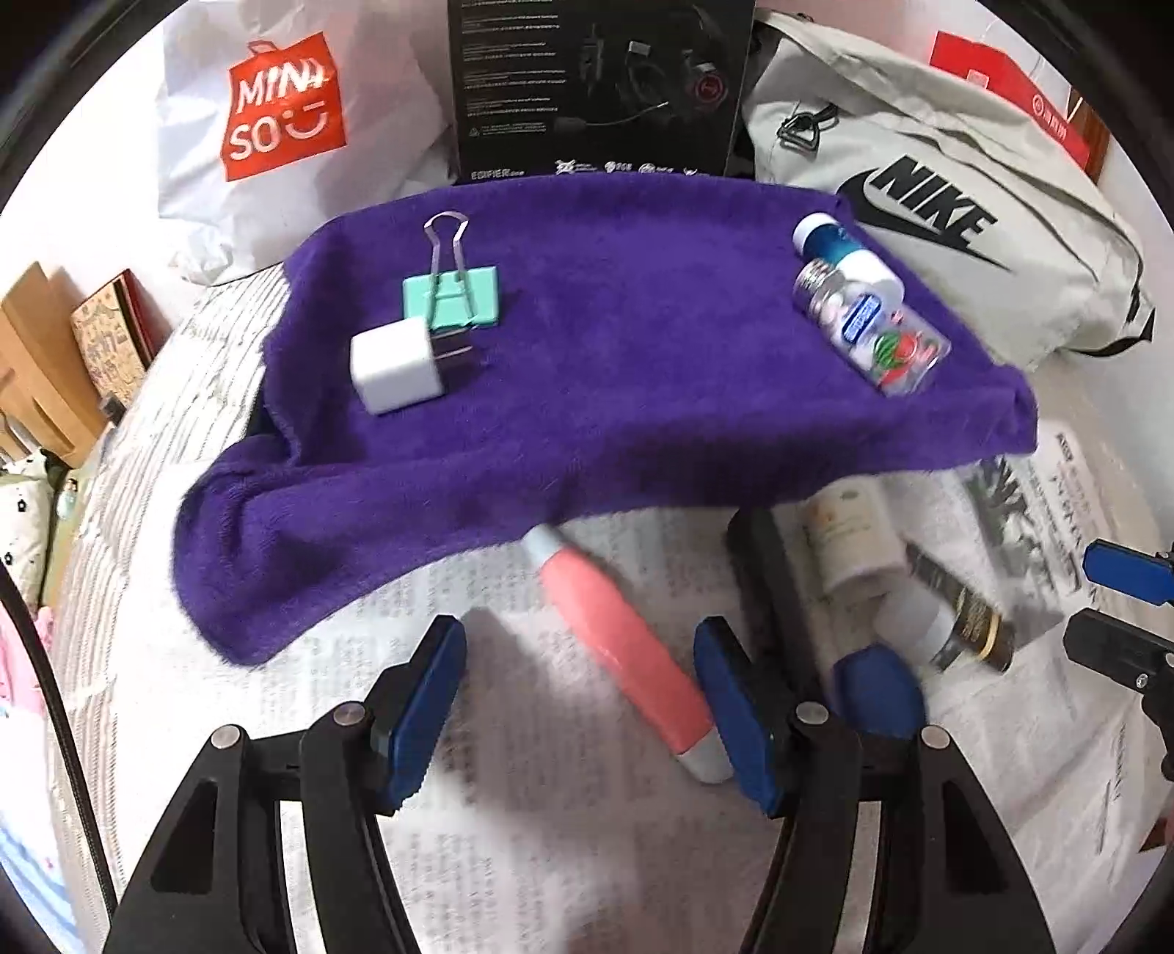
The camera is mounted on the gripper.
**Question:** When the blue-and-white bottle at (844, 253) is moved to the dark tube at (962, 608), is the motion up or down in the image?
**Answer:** Down

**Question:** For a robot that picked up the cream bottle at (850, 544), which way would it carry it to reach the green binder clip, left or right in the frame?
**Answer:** Left

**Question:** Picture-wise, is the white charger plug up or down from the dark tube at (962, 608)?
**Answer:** Up

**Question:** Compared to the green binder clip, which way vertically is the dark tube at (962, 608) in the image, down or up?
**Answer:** Down

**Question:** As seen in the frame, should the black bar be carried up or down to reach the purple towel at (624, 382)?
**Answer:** Up

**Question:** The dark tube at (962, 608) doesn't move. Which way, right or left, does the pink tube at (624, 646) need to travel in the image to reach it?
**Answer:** Right

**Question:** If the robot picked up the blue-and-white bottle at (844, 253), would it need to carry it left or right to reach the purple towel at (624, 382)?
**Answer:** Left

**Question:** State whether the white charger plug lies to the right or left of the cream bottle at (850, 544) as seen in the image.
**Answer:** Left

